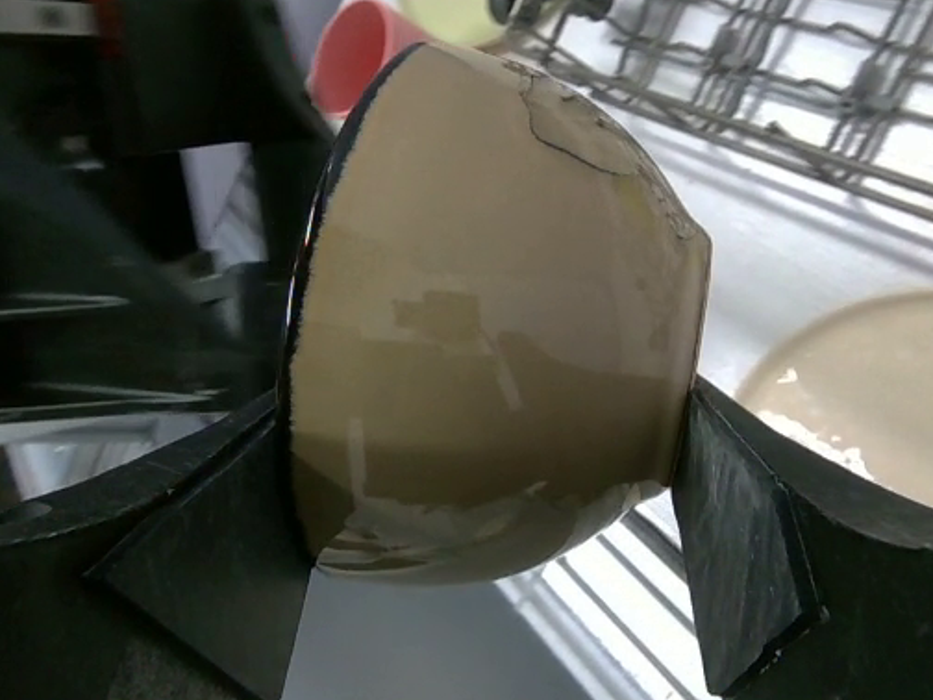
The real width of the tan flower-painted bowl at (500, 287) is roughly 67 mm.
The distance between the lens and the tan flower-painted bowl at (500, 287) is 106 mm.
